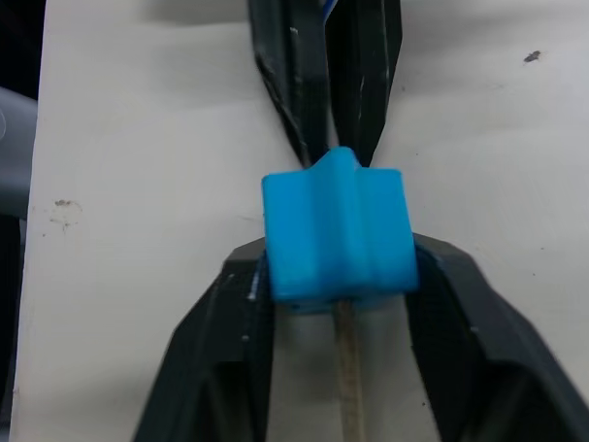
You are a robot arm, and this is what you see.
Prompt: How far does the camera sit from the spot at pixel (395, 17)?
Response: 0.102 meters from the camera.

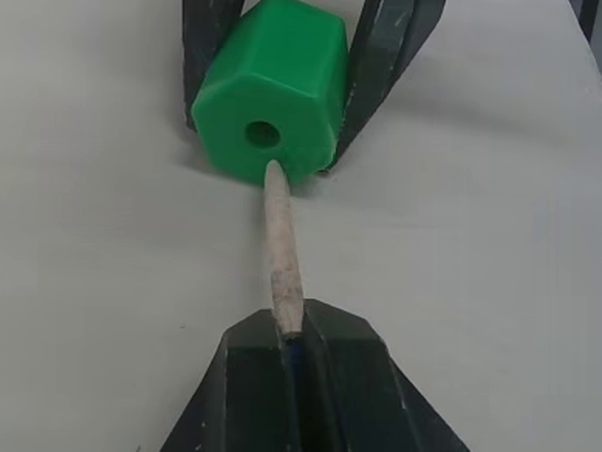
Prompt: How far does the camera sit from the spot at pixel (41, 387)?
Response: 0.096 meters from the camera.

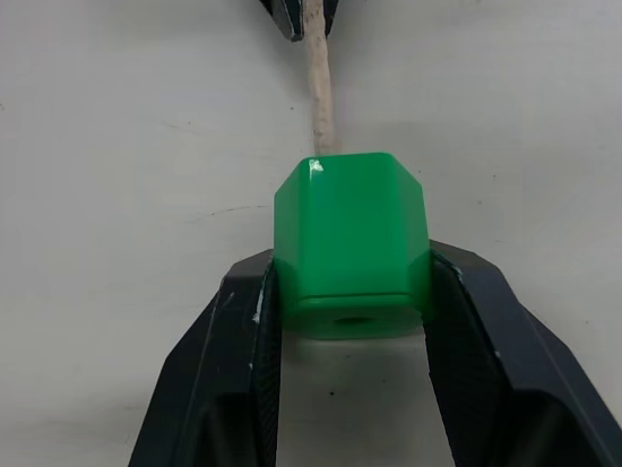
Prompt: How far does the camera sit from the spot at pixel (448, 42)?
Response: 0.127 meters from the camera.

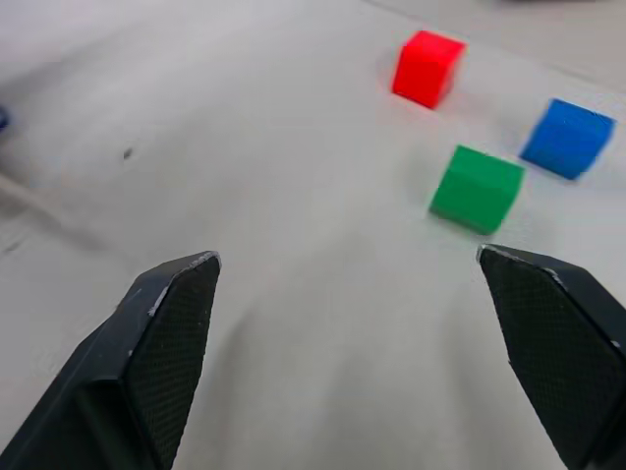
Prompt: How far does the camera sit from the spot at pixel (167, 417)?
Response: 0.067 meters from the camera.

